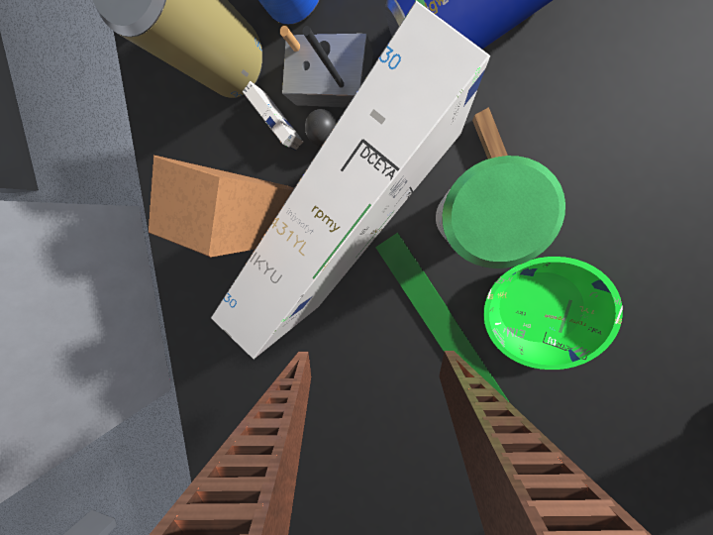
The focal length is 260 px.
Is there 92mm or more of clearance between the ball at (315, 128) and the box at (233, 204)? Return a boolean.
False
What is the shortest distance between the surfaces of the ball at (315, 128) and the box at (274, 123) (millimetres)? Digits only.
12
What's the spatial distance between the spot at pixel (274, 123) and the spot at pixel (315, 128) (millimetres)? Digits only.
45
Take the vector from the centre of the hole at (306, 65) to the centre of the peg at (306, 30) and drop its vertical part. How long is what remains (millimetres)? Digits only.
39
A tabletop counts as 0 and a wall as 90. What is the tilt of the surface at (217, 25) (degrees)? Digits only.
90
